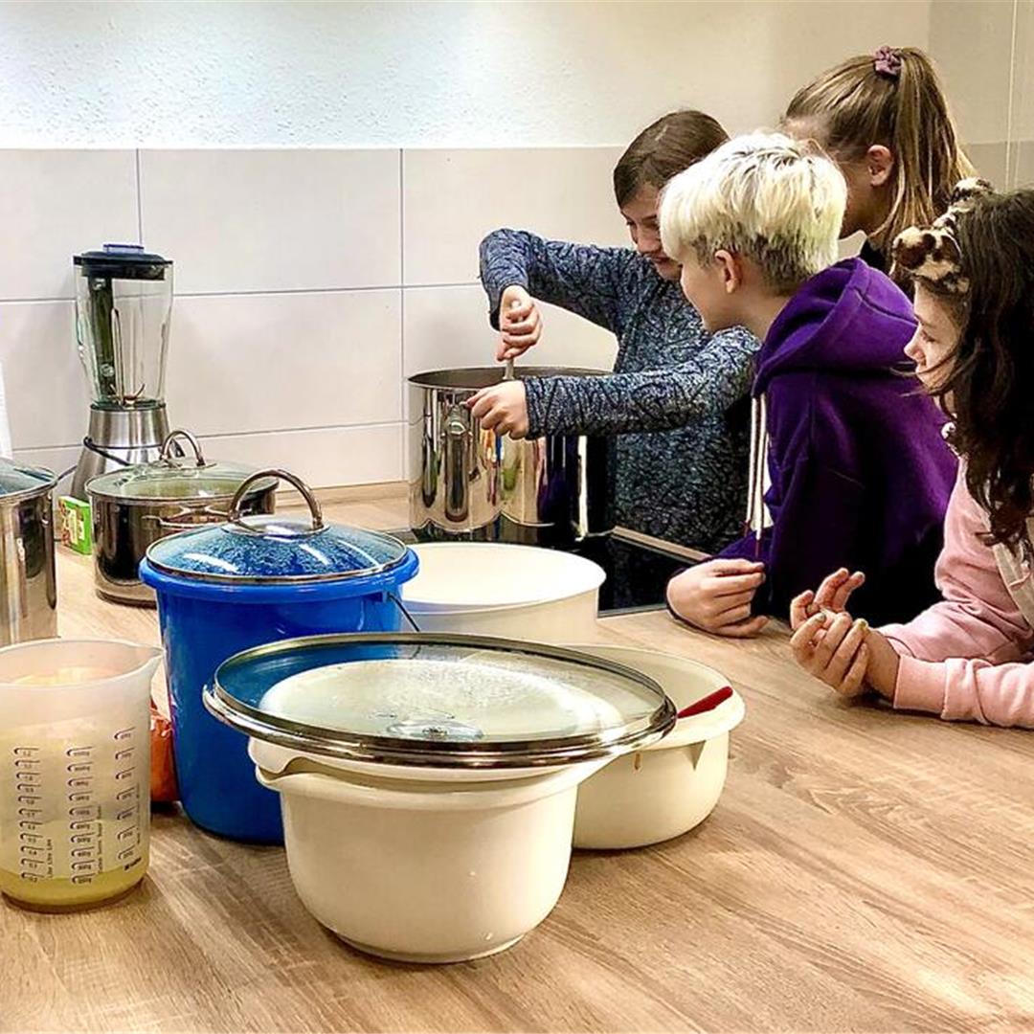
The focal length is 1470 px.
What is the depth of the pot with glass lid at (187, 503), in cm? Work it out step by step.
Opposite edges: (96, 590), (252, 469)
Physical size ≈ 19.2 cm
Apparent size = √((252 - 96)² + (590 - 469)²) = 197 px
Depth = focal length × physical size / apparent size = 1470 × 19.2 / 197 = 143.3 cm
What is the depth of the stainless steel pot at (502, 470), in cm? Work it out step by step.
Opposite edges: (409, 452), (606, 452)
Physical size ≈ 22.3 cm
Apparent size = 606 - 409 = 197 px
Depth = focal length × physical size / apparent size = 1470 × 22.3 / 197 = 166.4 cm
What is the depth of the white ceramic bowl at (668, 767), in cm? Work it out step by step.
Opposite edges: (634, 647), (634, 849)
Physical size ≈ 12.1 cm
Apparent size = 849 - 647 = 202 px
Depth = focal length × physical size / apparent size = 1470 × 12.1 / 202 = 88.1 cm
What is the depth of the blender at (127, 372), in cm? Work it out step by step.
Opposite edges: (122, 243), (119, 469)
Physical size ≈ 30.3 cm
Apparent size = √((122 - 119)² + (469 - 243)²) = 226 px
Depth = focal length × physical size / apparent size = 1470 × 30.3 / 226 = 197.1 cm
